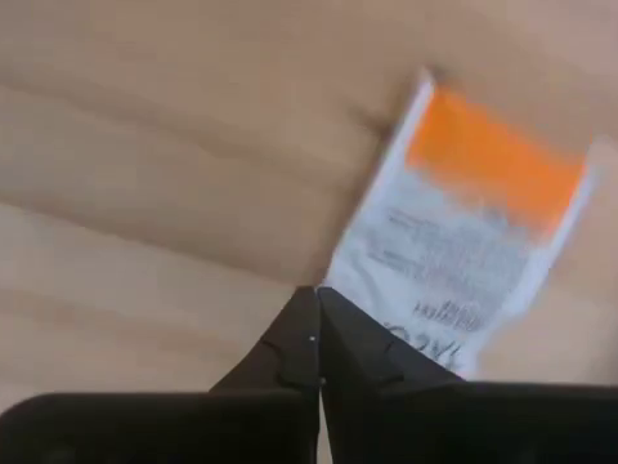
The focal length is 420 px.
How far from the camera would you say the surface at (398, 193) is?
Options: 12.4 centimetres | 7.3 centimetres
12.4 centimetres
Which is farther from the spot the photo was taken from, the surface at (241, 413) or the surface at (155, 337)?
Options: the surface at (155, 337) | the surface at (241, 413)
the surface at (155, 337)
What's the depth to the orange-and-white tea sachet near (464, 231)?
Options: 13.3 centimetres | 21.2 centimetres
13.3 centimetres
